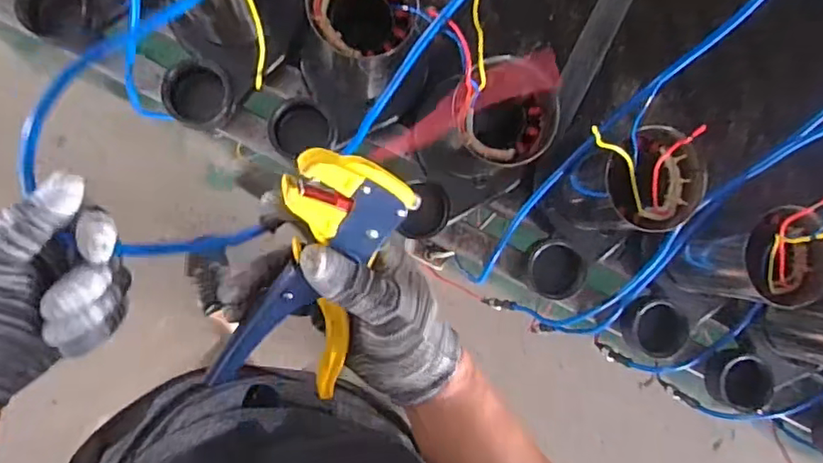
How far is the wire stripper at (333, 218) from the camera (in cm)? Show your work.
Edge pixels: (321, 149), (213, 385)
True span ≈ 15.6 cm
Span in pixels = √((321 - 213)² + (385 - 149)²) = 260 px
Focal length ≈ 570 px
Distance from the camera = focal length · true span / span in pixels = 570 · 15.6 / 260 = 34.2 cm
